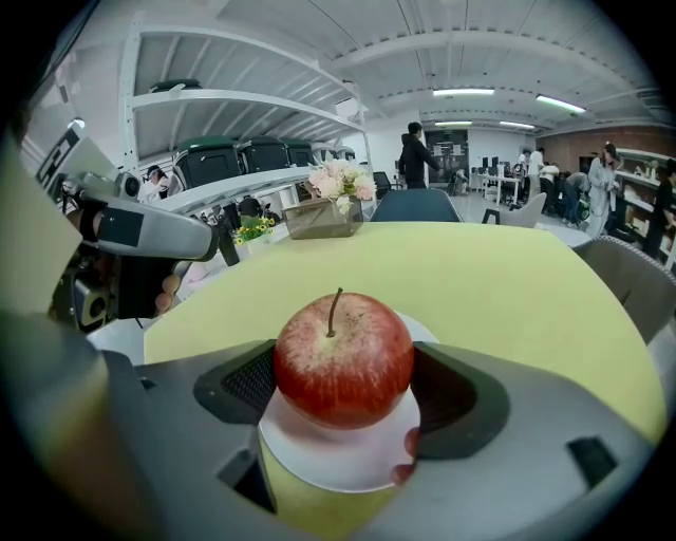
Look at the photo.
How far back from the lens is pixel 356,222, in inches? Round it.
Answer:
Estimated at 17 in.
Is pixel 342,132 more remote from the camera than pixel 351,197? Answer yes or no.
Answer:
yes
Depth reading at pixel 473,346, in inches? Round it.
Answer:
Close to 4 in.
From this vantage point, how far off is pixel 431,314, in inches? Round it.
Answer:
The camera is 6 in from pixel 431,314.
Depth-wise, which is further back, pixel 338,277 or pixel 474,161?
Answer:
It's pixel 474,161.
